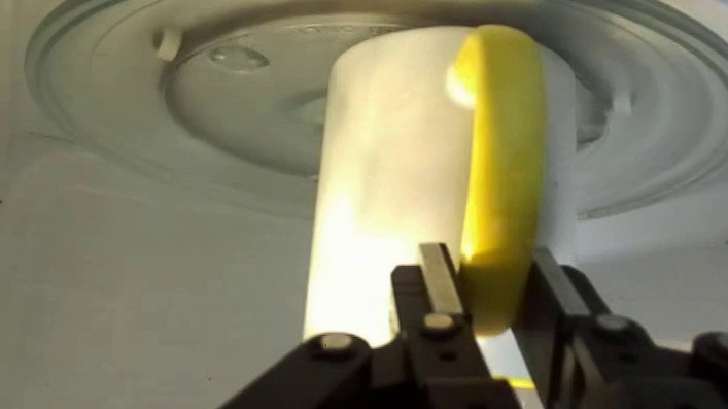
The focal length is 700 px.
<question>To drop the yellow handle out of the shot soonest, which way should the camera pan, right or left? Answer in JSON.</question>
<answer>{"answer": "left"}</answer>
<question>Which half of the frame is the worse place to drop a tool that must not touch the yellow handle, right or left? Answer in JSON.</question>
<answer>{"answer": "right"}</answer>
